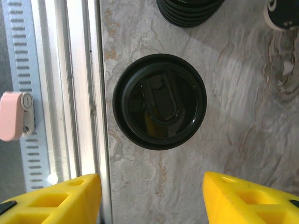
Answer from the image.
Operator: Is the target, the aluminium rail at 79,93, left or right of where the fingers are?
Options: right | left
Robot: left
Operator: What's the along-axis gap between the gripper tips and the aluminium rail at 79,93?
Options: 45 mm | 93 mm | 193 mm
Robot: 193 mm
